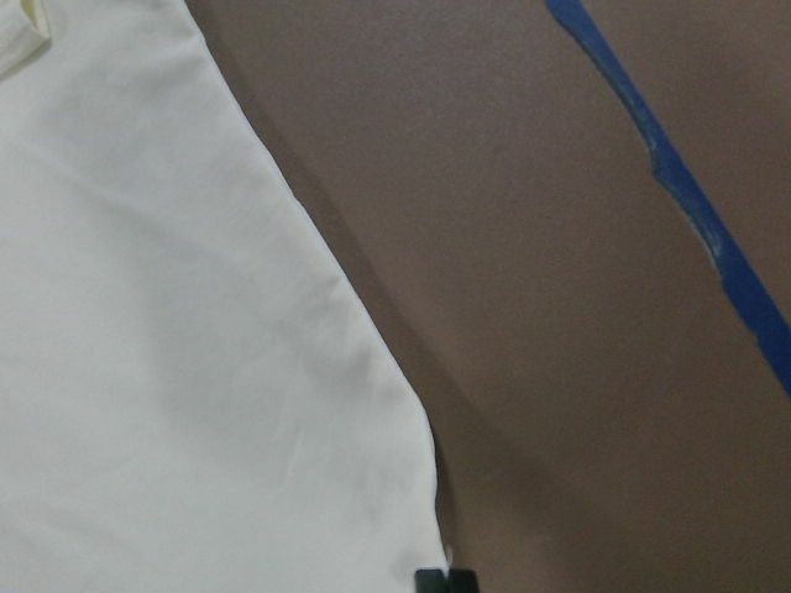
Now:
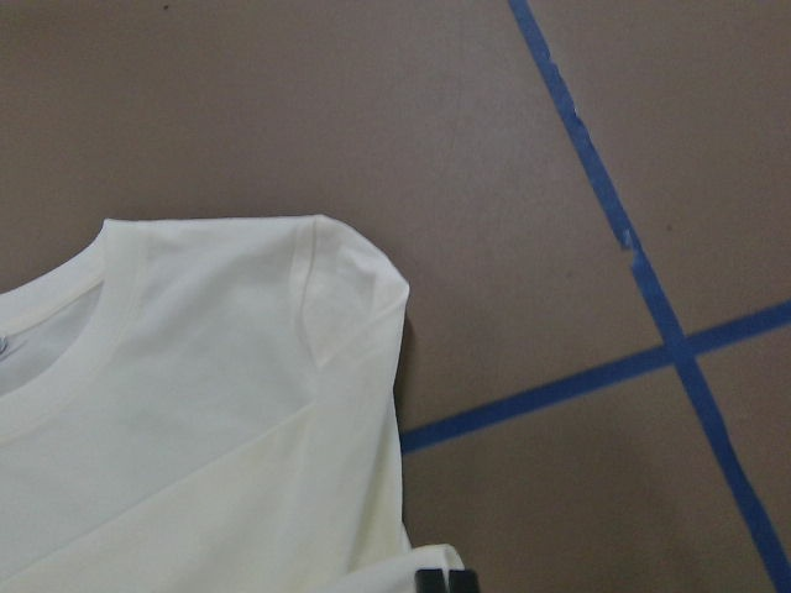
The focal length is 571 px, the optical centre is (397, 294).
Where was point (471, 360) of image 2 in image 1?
out of view
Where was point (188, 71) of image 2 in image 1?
out of view
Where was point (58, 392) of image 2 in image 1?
out of view
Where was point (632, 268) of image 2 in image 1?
out of view
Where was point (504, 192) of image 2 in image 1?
out of view
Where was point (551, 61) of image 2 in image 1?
out of view
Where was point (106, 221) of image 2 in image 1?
out of view
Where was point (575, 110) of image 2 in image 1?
out of view
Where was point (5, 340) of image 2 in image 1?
out of view
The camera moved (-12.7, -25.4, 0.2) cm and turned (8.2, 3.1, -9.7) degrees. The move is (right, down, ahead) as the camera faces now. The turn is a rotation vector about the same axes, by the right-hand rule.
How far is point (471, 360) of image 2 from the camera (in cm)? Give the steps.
Match in image 1: out of view, so can't triangulate
Depth ≈ 28.7 cm
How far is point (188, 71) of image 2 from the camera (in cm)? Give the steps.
Match in image 1: out of view, so can't triangulate
Depth ≈ 37.4 cm
